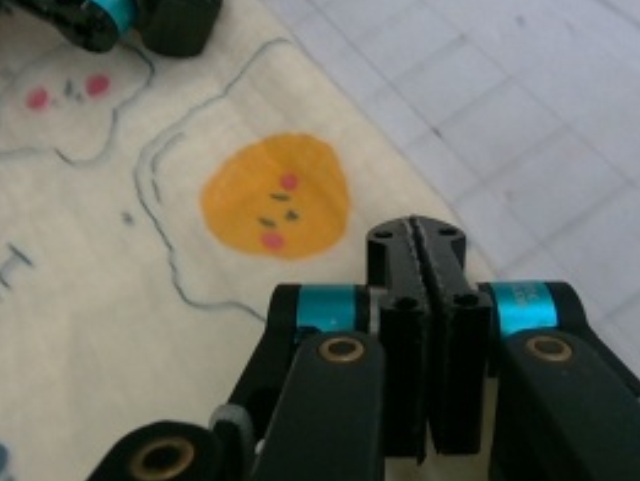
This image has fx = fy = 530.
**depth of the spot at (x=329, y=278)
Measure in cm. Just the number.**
12.0

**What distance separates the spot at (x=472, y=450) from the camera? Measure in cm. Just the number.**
7.6

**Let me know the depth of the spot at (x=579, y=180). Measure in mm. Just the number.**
112

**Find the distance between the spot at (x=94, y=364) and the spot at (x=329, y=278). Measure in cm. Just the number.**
6.0

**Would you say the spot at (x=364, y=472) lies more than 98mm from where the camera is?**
no

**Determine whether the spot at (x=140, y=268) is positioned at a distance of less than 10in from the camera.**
yes

